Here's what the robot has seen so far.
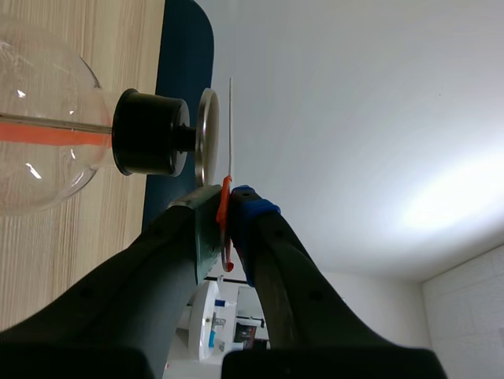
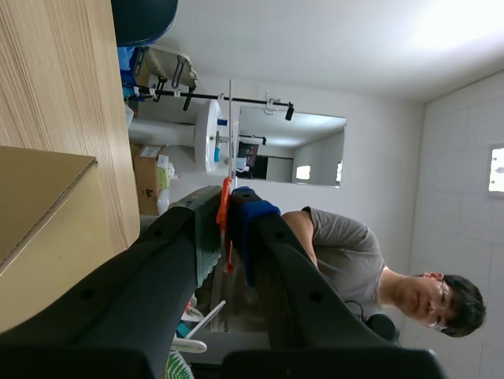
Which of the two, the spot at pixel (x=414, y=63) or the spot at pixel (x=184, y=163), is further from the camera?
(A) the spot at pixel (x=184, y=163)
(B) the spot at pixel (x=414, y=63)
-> (A) the spot at pixel (x=184, y=163)
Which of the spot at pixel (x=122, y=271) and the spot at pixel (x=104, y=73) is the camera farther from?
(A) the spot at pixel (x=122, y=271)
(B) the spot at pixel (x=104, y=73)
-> (B) the spot at pixel (x=104, y=73)
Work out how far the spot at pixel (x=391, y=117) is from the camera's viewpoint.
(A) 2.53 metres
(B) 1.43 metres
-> (A) 2.53 metres
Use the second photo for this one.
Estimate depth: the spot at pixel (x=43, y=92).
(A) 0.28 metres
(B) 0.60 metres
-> (A) 0.28 metres
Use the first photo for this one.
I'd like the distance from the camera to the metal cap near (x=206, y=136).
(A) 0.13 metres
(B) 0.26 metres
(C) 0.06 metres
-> (A) 0.13 metres
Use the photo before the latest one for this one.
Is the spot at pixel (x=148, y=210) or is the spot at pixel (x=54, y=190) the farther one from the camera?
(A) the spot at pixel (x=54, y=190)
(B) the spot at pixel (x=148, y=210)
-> (B) the spot at pixel (x=148, y=210)
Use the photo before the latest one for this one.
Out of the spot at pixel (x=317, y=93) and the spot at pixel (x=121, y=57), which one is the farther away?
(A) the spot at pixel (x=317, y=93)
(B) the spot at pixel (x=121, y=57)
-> (A) the spot at pixel (x=317, y=93)
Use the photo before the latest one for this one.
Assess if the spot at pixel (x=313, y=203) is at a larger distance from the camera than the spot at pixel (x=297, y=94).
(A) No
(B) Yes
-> (B) Yes
